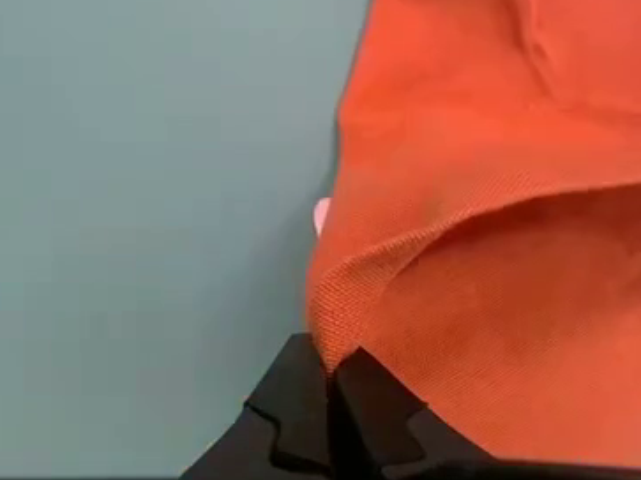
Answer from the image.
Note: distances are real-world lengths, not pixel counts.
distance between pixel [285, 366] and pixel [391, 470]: 0.03 m
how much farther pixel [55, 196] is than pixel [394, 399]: 0.09 m
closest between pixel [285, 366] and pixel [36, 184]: pixel [285, 366]
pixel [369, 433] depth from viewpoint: 0.07 m
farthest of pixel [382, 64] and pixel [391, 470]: pixel [382, 64]
